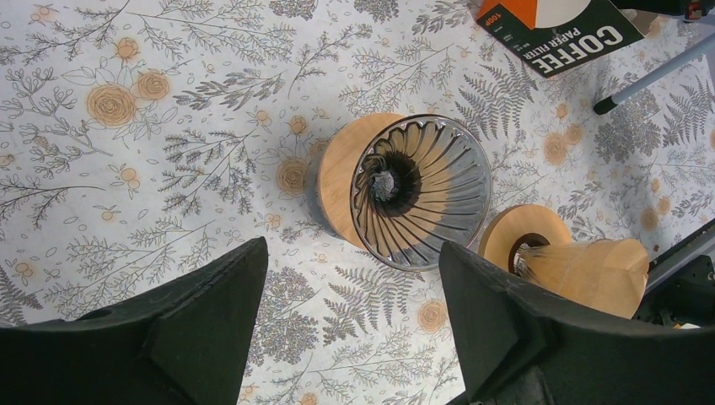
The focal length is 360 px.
How far off is the coffee paper filter box at pixel (x=559, y=33) from the hand's fingertips? Answer in centimeters.

Roughly 41.9 centimetres.

